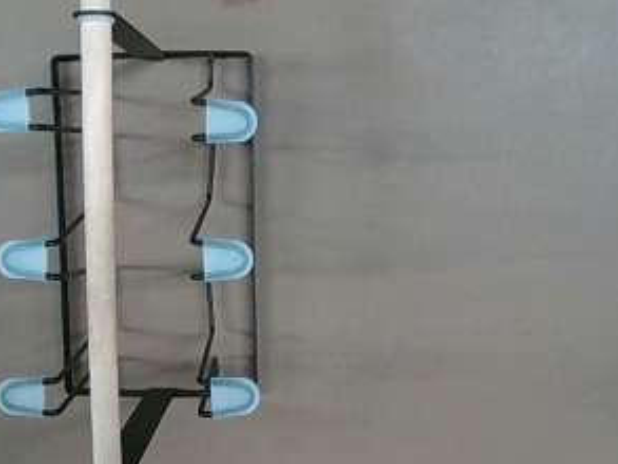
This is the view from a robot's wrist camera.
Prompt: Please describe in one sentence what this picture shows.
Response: The picture shows a black wire frame with six light blue-tipped prongs and a pale, upright rod running in front of it, all on the left side of a plain grey background.

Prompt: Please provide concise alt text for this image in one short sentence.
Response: A black wire rack with light blue tips and a pale rod against a plain grey surface.

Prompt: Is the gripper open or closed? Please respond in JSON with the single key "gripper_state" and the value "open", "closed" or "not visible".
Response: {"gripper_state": "not visible"}

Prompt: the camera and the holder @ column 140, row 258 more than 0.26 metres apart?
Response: yep

